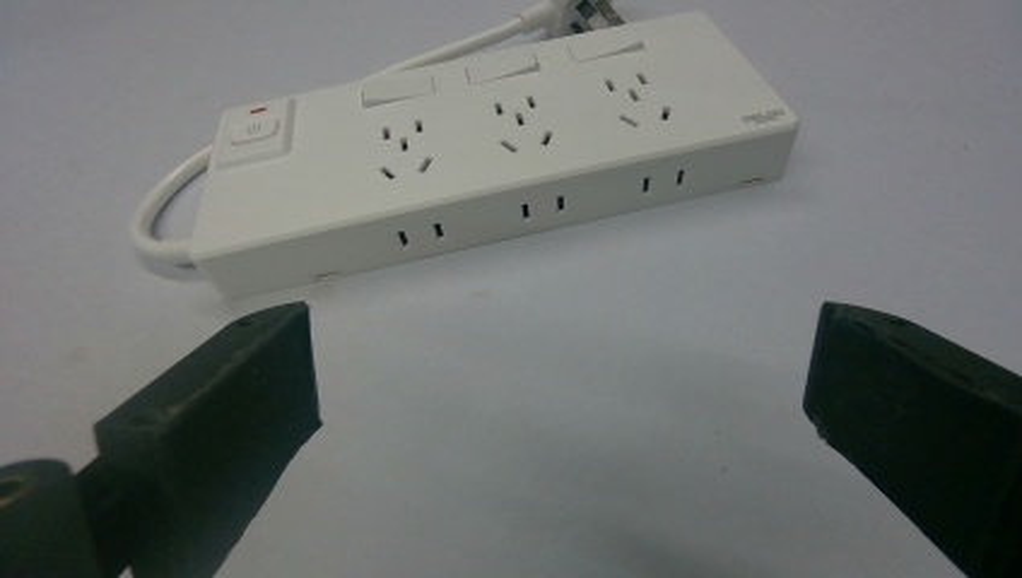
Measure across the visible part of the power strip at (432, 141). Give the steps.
Physical size ≈ 25.3 cm
Opposite edges: (141, 206), (752, 70)
Apparent size = sqrt((752 - 141)^2 + (206 - 70)^2) = 626 px
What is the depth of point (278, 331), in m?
0.08
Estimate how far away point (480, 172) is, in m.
0.18
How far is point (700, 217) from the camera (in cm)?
19.0
